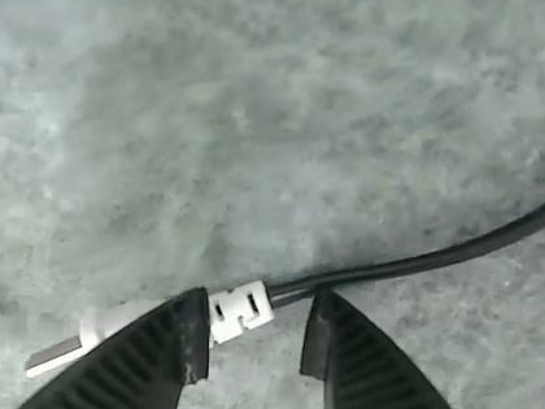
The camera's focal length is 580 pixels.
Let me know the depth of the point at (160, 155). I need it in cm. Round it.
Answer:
11 cm, roughly.
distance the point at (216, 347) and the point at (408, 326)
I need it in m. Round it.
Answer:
Approximately 0.04 m.
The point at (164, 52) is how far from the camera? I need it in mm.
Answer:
It's 104 mm away.
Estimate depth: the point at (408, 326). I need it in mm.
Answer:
Roughly 130 mm from the viewpoint.
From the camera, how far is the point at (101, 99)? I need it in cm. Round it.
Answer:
11 cm, roughly.
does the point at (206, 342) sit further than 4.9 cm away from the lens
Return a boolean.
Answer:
True
